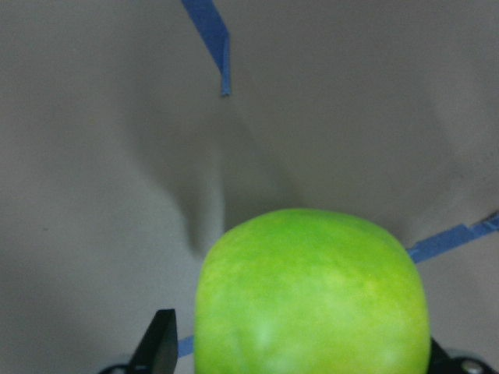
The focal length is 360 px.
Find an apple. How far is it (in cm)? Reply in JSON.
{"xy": [311, 296], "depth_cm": 12.7}
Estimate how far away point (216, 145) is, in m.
0.149
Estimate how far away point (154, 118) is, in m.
0.147
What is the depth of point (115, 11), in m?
0.134
